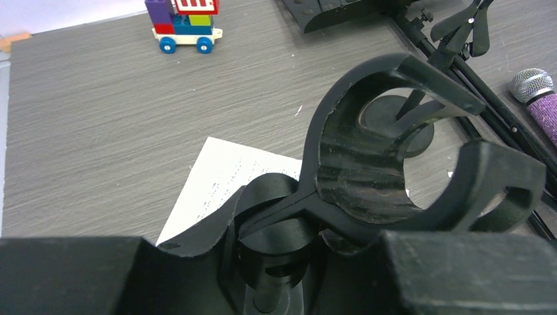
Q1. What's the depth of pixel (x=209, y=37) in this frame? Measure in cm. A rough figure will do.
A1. Approx. 49cm

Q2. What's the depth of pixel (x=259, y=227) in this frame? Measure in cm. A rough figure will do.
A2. Approx. 9cm

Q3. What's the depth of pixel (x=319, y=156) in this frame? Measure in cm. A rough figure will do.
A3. Approx. 8cm

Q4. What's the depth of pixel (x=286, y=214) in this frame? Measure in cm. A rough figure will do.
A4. Approx. 9cm

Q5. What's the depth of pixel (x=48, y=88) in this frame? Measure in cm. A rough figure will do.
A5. Approx. 46cm

